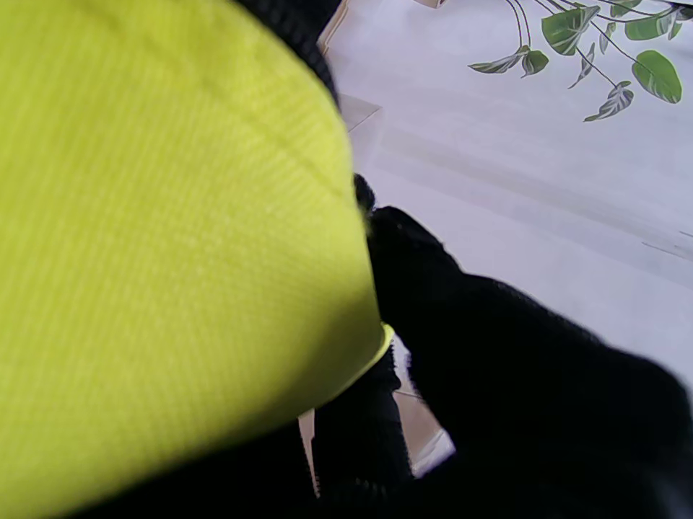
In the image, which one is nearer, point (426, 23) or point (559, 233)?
point (559, 233)

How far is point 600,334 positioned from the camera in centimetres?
49.3

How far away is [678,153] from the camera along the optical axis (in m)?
0.621

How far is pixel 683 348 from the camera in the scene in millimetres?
488

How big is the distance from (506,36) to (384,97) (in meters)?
0.250

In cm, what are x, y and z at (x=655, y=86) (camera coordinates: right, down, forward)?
(47.9, -27.1, 68.5)

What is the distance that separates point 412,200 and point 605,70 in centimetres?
41.6

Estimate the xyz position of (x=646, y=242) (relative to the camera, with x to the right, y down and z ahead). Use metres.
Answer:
(0.372, -0.021, 0.549)

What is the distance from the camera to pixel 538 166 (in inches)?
24.00

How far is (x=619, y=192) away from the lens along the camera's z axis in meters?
0.587

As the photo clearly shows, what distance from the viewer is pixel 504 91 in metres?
0.684

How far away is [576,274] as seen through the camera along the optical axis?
0.526 meters

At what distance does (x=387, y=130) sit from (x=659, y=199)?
1.231 feet

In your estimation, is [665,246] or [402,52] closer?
[665,246]

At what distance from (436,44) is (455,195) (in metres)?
0.332

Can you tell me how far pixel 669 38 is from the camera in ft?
2.372

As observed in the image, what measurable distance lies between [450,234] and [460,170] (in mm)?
116

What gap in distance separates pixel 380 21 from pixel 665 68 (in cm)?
46.8

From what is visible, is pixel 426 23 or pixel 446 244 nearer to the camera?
pixel 446 244

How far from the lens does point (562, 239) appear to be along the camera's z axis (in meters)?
0.549

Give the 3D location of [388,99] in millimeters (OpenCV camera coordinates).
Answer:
(68, -269, 675)
